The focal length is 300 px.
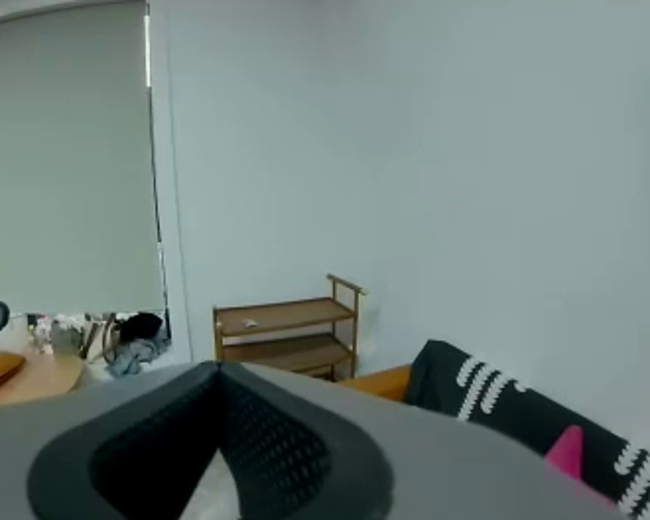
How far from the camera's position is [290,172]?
1.587m

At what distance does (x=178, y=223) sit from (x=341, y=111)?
44.71 inches

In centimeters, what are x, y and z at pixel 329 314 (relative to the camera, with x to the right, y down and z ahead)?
(2.9, 26.9, 152.2)

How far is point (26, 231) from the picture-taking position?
3.641 ft

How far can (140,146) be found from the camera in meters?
1.309

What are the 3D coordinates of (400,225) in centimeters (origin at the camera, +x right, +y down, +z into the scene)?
(34.7, -15.2, 140.1)

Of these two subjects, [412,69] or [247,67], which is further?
[247,67]

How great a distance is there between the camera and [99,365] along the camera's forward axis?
129.8 centimetres

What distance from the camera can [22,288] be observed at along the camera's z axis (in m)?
1.148

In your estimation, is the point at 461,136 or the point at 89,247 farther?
the point at 89,247

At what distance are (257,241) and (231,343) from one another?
1.967 feet

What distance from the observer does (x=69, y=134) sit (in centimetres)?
112.7

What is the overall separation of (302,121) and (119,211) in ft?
3.778

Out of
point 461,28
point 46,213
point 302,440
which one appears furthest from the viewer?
point 46,213

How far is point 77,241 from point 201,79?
3.782ft

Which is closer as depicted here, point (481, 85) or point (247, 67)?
point (481, 85)

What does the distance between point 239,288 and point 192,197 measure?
55.4 centimetres

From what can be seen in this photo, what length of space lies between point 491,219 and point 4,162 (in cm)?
236.3

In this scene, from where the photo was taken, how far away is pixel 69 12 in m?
0.961

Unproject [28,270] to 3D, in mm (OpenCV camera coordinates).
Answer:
(-1645, 118, 1150)

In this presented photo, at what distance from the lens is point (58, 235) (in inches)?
47.13

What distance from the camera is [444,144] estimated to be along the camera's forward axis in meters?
1.137

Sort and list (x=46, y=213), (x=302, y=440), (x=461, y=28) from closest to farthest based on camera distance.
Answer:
(x=302, y=440) < (x=461, y=28) < (x=46, y=213)
